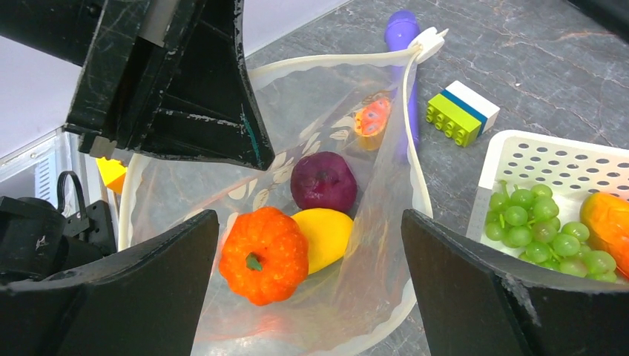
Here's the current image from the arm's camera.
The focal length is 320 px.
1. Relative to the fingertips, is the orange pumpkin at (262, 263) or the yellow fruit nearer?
Closest is the orange pumpkin.
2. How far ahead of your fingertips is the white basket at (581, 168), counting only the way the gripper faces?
0.106 m from the fingertips.
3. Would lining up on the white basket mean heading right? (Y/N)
Y.
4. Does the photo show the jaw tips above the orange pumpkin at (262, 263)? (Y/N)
Y.
